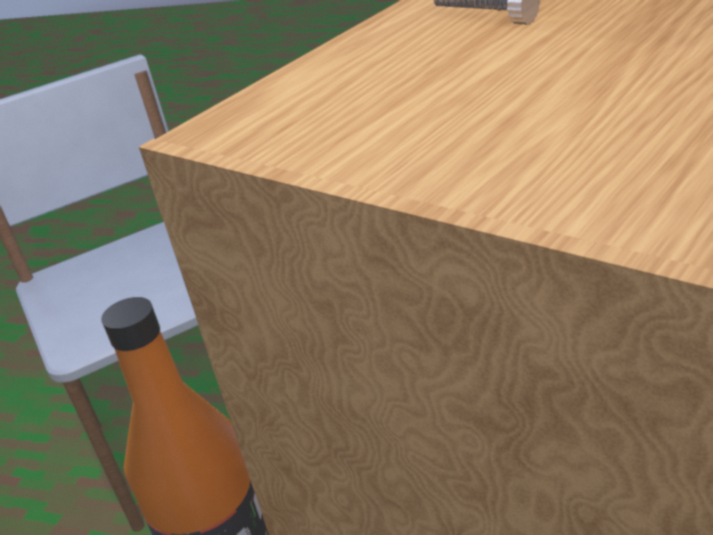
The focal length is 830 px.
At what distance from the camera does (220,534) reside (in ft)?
1.79

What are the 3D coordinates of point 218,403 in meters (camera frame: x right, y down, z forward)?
(-0.347, 0.343, 2.102)

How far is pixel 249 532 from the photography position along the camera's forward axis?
1.850ft

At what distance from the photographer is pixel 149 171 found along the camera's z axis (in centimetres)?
34.1

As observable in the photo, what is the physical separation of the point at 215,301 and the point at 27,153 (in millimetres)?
1526

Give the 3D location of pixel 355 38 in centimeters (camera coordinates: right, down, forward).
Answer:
(-0.1, -11.1, 40.6)

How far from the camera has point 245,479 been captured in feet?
1.82

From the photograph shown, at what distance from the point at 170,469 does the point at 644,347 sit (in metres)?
0.36

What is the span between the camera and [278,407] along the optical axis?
381 millimetres

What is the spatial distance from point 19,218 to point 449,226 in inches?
67.27

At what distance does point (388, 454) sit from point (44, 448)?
1932 millimetres

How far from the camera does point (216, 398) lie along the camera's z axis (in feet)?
6.96

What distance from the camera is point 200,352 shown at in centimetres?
228.9

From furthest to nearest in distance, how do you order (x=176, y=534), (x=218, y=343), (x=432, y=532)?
(x=176, y=534) → (x=218, y=343) → (x=432, y=532)

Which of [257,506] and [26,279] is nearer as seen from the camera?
[257,506]

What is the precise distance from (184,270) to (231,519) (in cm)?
24.2

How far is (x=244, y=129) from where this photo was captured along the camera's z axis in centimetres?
33.5

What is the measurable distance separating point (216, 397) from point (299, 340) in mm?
1841

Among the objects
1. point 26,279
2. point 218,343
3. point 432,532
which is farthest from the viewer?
point 26,279

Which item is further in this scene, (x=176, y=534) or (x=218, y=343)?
(x=176, y=534)

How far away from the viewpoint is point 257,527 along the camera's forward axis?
57.3 centimetres

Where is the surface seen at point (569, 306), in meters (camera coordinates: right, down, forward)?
(0.061, 0.011, 0.237)

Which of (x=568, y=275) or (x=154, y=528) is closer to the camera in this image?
(x=568, y=275)
